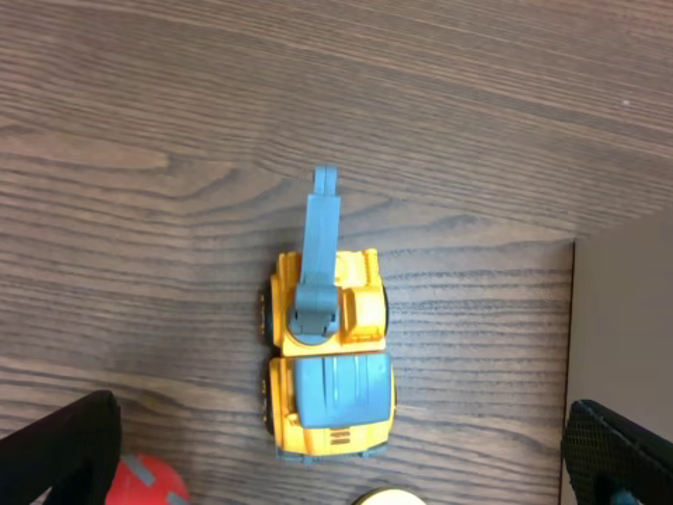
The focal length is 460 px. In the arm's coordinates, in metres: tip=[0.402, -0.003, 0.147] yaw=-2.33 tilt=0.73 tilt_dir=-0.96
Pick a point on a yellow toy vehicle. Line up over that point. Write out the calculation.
Yellow toy vehicle: at (330, 387)
Spot straight below the gripper: (302, 393)
Gap right in the image ≈ 0.011 m
Gap up in the image ≈ 0.002 m
Image right, in the arm's axes = (cos(yaw), sin(yaw)) = (cos(-2.33), sin(-2.33)) = (-0.688, -0.725)
Image up, in the arm's axes = (-sin(yaw), cos(yaw)) = (0.725, -0.688)
Move = gap right · image right + gap up · image up = 0.011 · (-0.688, -0.725) + 0.002 · (0.725, -0.688) = (-0.006, -0.009) m
Target = tip + move = (0.402, -0.003) + (-0.006, -0.009) = (0.396, -0.012) m
Length of the move = √((-0.006)² + (-0.009)²) = 0.011 m
Lined up before moving (within 0.02 m)? 0.011 < 0.02, so yes
